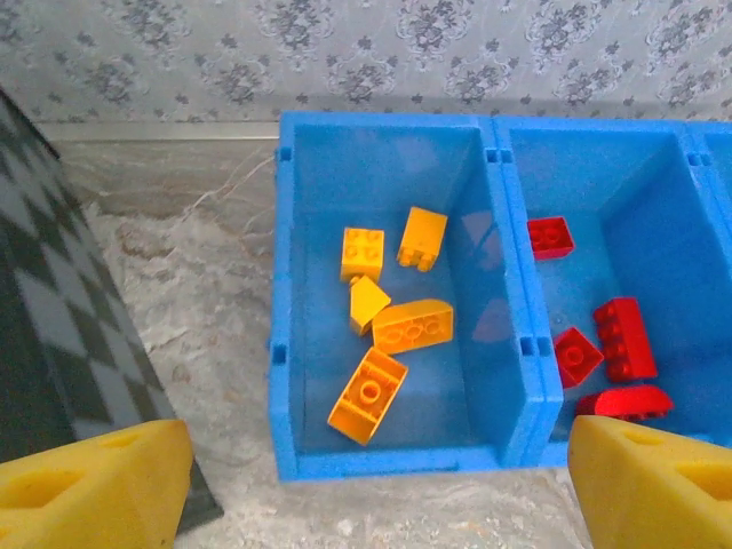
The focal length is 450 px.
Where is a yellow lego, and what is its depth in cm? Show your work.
Location: (359, 411)
Endpoints: (345, 435), (390, 357)
Size in the image = √((390 − 345)² + (435 − 357)²) = 90 px
Physical size ≈ 6.3 cm
Distance from the camera = focal length × physical size ÷ size in the image = 450 × 6.3 ÷ 90 = 31.5 cm
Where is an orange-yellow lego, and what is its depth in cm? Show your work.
Location: (413, 325)
Endpoints: (373, 333), (452, 317)
Size in the image = √((452 − 373)² + (333 − 317)²) = 81 px
Physical size ≈ 6.5 cm
Distance from the camera = focal length × physical size ÷ size in the image = 450 × 6.5 ÷ 81 = 36.1 cm
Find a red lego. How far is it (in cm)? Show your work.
Location: (621, 331)
Endpoints: (611, 300), (634, 379)
Size in the image = √((634 − 611)² + (379 − 300)²) = 82 px
Physical size ≈ 6.4 cm
Distance from the camera = focal length × physical size ÷ size in the image = 450 × 6.4 ÷ 82 = 35.1 cm
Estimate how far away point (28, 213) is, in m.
0.26
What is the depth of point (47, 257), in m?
0.25
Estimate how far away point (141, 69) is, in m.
0.40
